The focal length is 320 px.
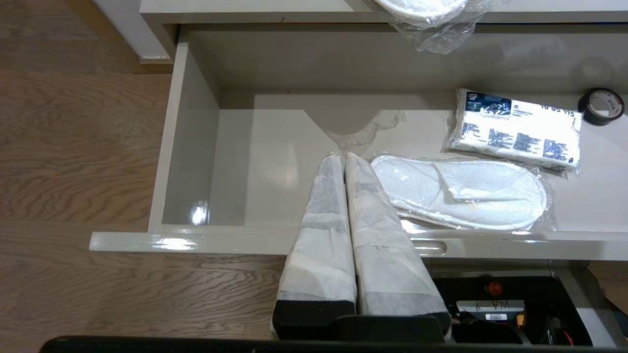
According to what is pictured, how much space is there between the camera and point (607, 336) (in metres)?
0.580

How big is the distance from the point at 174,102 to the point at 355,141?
0.967ft

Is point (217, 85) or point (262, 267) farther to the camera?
point (262, 267)

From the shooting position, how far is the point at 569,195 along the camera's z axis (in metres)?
0.521

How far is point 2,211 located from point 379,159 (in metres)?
1.257

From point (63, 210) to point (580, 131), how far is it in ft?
4.531

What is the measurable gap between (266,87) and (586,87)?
55.5 centimetres

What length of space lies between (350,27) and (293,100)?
0.655 feet

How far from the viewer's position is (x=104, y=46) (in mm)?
1169

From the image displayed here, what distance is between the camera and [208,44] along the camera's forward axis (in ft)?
1.484

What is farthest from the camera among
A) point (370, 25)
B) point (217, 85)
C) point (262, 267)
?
point (262, 267)

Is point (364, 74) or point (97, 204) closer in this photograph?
point (364, 74)

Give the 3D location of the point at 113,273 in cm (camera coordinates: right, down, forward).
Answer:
(-60.1, 27.4, 94.1)

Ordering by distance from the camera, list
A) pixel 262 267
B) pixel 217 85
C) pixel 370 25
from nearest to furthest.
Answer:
pixel 370 25 → pixel 217 85 → pixel 262 267

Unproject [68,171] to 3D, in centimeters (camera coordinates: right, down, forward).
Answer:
(-82.0, -3.6, 105.0)

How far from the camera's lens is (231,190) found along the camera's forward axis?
53.7cm

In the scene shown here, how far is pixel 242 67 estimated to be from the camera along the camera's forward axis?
20.05 inches

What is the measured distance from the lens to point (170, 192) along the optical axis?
394 mm

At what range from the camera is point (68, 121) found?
1.095 meters

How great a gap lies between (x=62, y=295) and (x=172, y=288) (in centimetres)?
35.4

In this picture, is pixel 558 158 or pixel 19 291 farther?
pixel 19 291

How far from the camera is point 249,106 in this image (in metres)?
0.582

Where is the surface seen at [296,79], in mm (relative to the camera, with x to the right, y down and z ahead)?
(-31, -176, 543)
